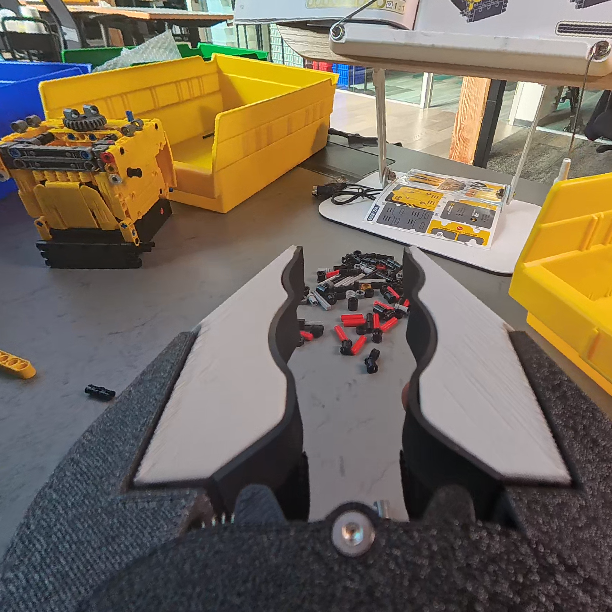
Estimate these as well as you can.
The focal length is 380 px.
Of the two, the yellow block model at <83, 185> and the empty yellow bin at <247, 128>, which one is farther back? empty yellow bin
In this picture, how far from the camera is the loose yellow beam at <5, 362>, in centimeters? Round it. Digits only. 25
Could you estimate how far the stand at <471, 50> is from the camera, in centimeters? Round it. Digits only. 25
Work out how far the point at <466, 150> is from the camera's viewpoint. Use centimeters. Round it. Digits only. 239
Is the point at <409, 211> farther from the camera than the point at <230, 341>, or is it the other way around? point at <409, 211>
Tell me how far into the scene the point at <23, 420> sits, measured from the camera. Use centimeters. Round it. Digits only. 23
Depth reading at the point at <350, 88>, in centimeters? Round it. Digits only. 453
